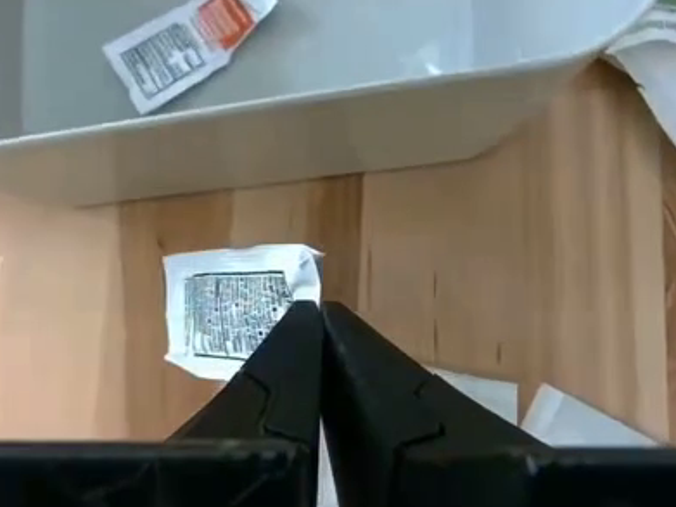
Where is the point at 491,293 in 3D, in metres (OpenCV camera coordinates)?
(0.046, 0.012, 0.177)

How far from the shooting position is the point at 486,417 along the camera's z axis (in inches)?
2.67

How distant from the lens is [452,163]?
0.184 metres

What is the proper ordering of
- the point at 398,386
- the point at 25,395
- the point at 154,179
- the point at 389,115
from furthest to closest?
the point at 25,395 > the point at 154,179 > the point at 389,115 > the point at 398,386

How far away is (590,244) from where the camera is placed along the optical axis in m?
0.176

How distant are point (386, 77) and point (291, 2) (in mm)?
45

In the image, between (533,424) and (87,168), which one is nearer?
(87,168)

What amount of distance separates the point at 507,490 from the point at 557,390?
0.141 metres

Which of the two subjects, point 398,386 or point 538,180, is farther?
point 538,180

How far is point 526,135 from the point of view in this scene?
182mm

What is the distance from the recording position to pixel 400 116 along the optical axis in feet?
0.406

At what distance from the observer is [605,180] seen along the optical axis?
7.00 inches

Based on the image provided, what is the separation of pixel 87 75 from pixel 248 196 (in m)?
0.079

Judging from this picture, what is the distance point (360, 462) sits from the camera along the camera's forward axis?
76 mm

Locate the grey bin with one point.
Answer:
(441, 71)

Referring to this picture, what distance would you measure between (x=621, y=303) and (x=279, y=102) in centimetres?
12.2

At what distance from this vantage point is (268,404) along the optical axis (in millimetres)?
66

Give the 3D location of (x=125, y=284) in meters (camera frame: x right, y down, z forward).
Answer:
(-0.075, 0.011, 0.191)
